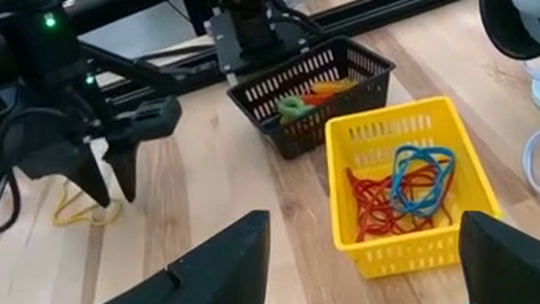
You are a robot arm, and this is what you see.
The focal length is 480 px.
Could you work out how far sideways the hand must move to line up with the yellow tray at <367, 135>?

About 34 millimeters right, I think.

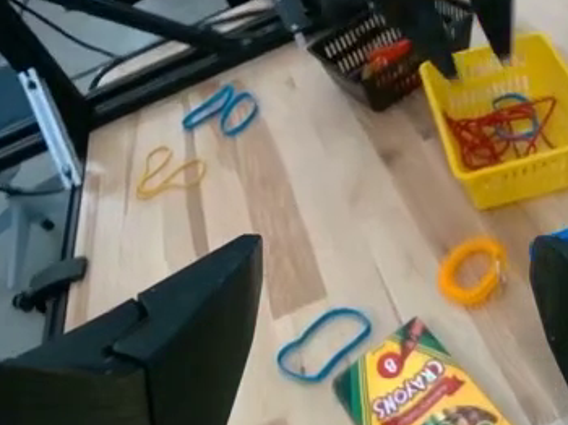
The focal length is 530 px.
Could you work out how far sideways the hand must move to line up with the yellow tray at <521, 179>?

About 119 millimeters right, I think.

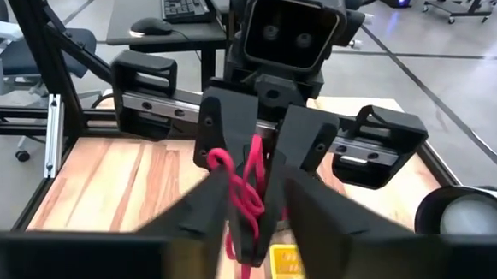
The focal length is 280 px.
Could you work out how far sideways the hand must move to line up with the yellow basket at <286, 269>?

About 67 millimeters right, I think.

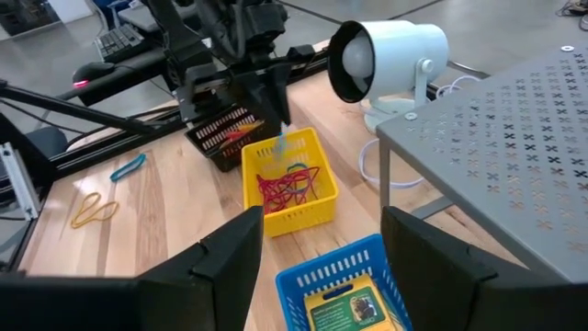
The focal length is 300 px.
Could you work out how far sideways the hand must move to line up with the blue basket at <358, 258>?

About 54 millimeters right, I think.

